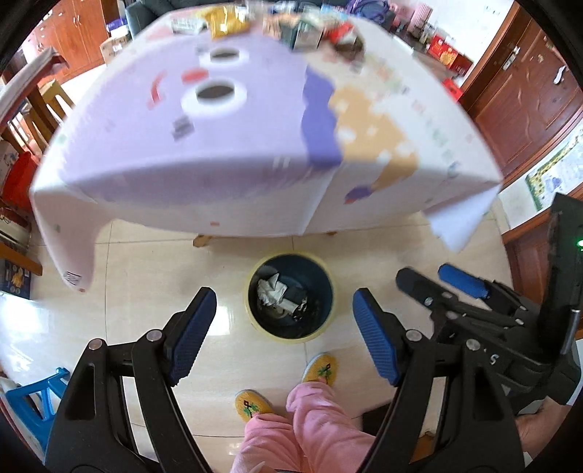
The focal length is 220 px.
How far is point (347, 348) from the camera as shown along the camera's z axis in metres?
0.718

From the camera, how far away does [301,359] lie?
0.692 metres

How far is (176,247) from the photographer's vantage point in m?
0.770

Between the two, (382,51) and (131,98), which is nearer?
(131,98)

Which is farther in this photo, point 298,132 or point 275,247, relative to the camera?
point 275,247

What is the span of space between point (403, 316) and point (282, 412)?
1.976 feet

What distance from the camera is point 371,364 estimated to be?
702mm

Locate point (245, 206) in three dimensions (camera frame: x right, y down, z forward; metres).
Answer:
(-0.043, -0.024, 0.230)

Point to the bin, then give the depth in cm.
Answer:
(290, 296), 75.3 cm

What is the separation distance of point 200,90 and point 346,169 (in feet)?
0.572

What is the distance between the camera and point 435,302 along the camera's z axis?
116 mm

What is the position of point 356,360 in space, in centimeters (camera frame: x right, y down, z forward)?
(26.0, 49.1, 70.3)

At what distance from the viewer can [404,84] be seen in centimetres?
26.5

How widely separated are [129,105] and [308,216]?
261 mm

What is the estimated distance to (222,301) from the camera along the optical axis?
28.71 inches

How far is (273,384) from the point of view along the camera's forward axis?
25.37 inches

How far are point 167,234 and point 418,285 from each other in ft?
2.785

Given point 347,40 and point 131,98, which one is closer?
point 131,98
